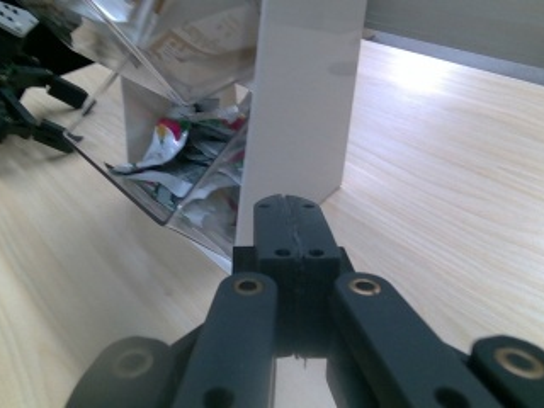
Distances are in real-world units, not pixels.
**Question:** How much distance lies between point (238, 259) and point (412, 102), point to point? Tell me briefly.
**Answer:** Best guess: 14.8 inches.

**Question:** How much distance lies between point (9, 250) and point (24, 351), point to point? Tell me briefly.
**Answer:** Best guess: 3.8 inches.

**Question:** How much distance lies between point (381, 101) and point (237, 148), point to point? Tell me briefly.
**Answer:** Best guess: 10.6 inches.

**Question:** Let me know the depth of point (238, 259). Answer in a sentence.
**Answer:** It's 3.7 inches away.

**Question:** Estimate depth: point (9, 250). Answer in a sentence.
**Answer:** It's roughly 11.0 inches from the lens.

**Question:** Say whether point (237, 148) sits closer to the lens than point (152, 191) does. Reply YES or NO.
**Answer:** YES

**Question:** Is point (381, 101) at less than 9.5 inches from the camera? Reply YES or NO.
**Answer:** NO

**Question:** Looking at this photo, what's the depth of point (24, 351)? Tell me briefly.
**Answer:** 8.6 inches from the camera.

